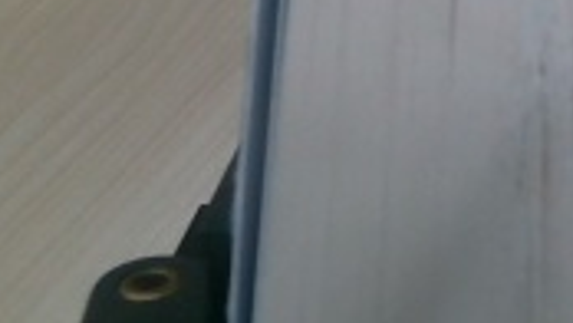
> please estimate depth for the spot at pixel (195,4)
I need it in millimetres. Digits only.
318
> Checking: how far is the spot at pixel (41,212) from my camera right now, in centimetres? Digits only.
30.3
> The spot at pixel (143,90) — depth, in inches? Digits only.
12.2
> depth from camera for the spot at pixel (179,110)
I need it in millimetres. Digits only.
307
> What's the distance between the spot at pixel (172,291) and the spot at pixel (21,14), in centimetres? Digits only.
27.5
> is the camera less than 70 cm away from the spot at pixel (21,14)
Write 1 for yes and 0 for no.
1
